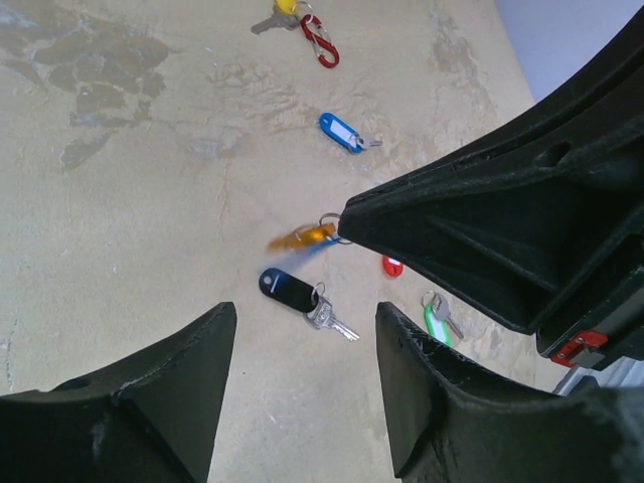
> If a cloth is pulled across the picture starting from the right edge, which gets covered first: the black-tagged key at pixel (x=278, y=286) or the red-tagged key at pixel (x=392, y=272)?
The red-tagged key
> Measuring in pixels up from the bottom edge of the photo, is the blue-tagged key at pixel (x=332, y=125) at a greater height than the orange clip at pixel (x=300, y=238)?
Yes
